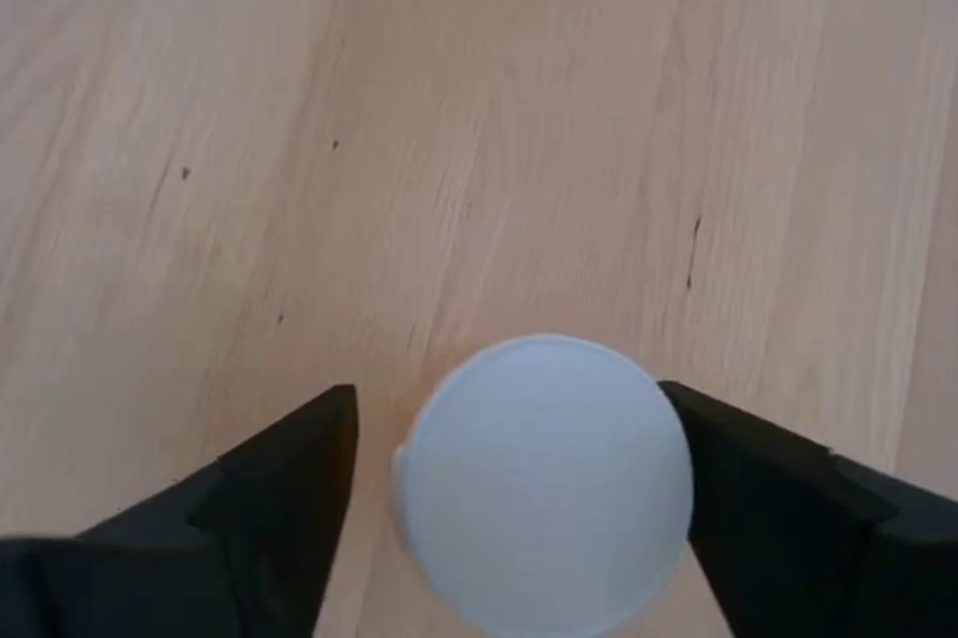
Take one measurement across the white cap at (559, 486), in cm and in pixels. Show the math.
True span ≈ 4.5 cm
Edge pixels: (395, 486), (692, 486)
Span in the image = 692 - 395 = 297 px
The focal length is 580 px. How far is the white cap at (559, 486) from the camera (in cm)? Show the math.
Depth = focal length · true span / span in the image = 580 · 4.5 / 297 = 8.8 cm
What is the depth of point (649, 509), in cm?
8.6
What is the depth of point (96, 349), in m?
0.14
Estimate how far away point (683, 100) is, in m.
0.17
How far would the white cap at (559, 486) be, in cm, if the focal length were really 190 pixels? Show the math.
Depth = focal length · true span / span in the image = 190 · 4.5 / 297 = 2.9 cm
